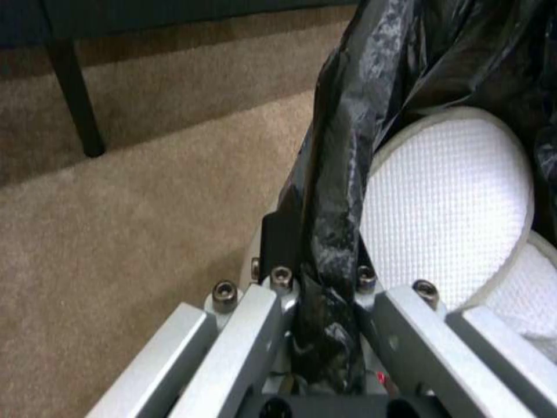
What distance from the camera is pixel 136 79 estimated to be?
480mm

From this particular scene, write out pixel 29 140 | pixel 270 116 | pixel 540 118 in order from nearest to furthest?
1. pixel 540 118
2. pixel 29 140
3. pixel 270 116

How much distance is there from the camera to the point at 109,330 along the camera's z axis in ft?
1.19

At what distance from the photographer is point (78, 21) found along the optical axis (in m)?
0.25

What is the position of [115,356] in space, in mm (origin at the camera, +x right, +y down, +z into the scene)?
(-206, 143, 357)

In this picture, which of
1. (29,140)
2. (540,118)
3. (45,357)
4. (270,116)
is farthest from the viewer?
(270,116)

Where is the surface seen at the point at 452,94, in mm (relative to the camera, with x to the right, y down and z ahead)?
(117, -56, 191)

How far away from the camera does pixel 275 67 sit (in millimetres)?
604

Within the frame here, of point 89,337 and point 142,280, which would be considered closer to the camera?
point 89,337

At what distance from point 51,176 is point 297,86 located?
44.7 cm

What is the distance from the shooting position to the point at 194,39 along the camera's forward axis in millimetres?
547

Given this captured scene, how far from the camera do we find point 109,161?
42.6cm

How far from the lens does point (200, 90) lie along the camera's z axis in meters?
0.52

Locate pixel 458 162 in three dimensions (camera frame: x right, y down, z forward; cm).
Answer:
(12.5, -2.3, 19.7)

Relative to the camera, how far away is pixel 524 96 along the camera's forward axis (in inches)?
7.16

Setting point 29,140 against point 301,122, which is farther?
point 301,122

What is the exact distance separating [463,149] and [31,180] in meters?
0.50

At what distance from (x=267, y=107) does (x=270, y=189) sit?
134 millimetres

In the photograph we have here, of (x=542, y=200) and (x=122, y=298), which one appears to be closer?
(x=542, y=200)

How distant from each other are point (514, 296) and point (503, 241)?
2.9 centimetres

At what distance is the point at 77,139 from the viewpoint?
419 millimetres

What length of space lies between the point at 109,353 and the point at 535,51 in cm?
45.9

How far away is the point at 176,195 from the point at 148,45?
0.736ft
